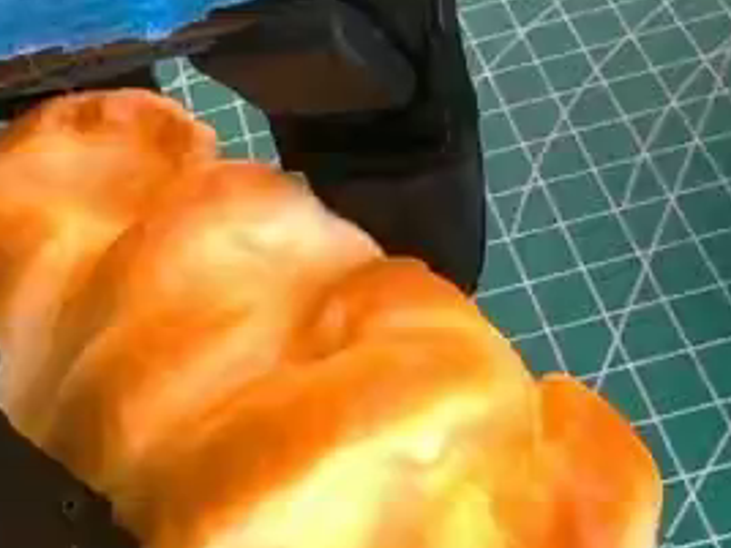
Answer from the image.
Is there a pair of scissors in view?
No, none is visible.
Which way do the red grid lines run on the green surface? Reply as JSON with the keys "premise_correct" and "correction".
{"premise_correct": false, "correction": "The grid lines are white, not red; they cross in several directions."}
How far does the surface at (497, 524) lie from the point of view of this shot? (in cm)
12
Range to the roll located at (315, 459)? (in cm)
11
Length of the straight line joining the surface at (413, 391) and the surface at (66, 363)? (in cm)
4
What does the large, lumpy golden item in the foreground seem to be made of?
It looks like baked bread dough, though it could be an imitation.
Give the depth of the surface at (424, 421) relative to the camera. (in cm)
11
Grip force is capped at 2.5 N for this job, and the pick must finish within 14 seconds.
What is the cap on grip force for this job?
2.5 N
